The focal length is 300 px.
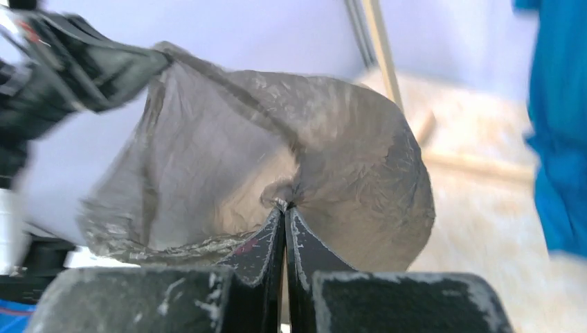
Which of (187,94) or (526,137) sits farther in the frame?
(526,137)

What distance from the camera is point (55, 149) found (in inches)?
25.36

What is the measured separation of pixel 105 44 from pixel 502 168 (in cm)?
63.5

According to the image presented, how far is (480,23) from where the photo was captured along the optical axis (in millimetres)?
653

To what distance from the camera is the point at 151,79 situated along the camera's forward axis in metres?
0.306

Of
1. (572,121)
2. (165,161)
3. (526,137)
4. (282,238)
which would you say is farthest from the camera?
(526,137)

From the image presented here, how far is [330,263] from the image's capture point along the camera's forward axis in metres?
0.079

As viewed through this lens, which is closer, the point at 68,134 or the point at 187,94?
the point at 187,94

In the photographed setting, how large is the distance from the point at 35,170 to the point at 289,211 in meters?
0.755

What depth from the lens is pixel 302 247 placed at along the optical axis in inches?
3.57

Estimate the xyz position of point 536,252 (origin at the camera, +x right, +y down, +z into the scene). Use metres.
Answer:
(0.387, 0.133, 0.472)

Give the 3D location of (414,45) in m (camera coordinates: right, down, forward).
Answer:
(0.338, -0.345, 0.834)

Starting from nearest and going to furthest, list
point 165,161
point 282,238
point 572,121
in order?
1. point 282,238
2. point 165,161
3. point 572,121

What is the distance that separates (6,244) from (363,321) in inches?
22.44

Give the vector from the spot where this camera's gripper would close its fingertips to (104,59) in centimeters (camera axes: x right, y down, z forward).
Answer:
(-18.8, -13.1, 15.0)

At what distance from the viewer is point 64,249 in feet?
1.682

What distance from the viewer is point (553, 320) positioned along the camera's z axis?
1.358 feet

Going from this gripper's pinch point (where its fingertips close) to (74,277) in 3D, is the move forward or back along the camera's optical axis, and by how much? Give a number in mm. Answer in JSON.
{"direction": "back", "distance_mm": 115}

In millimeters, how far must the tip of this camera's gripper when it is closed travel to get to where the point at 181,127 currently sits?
189

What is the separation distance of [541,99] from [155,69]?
613 millimetres

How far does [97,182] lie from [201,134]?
1.918ft

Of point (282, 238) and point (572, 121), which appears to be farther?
point (572, 121)

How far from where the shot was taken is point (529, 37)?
1.963ft

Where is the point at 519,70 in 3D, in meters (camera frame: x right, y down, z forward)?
(0.503, -0.218, 0.658)

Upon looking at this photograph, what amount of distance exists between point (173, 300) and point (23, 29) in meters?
0.369

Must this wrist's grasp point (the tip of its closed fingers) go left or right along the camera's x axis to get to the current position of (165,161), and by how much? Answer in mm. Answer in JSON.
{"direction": "left", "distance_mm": 120}

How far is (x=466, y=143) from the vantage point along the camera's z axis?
0.650 meters
